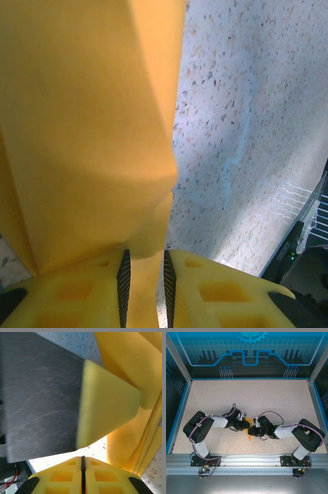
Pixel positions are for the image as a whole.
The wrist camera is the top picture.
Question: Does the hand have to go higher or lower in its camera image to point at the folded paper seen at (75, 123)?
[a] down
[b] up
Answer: b

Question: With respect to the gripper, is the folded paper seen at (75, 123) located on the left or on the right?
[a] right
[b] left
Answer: b

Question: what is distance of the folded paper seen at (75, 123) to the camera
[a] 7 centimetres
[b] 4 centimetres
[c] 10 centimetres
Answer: a

